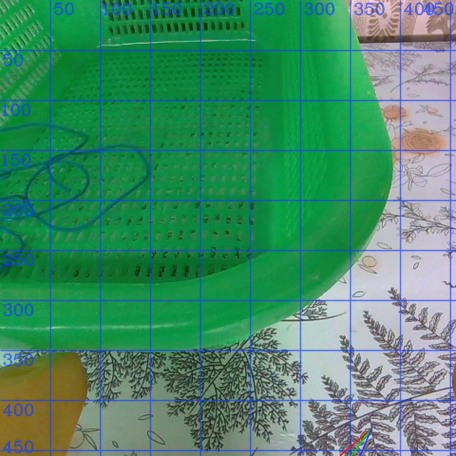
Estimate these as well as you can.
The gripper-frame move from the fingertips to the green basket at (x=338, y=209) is two centimetres to the right, four centimetres up and two centimetres forward.
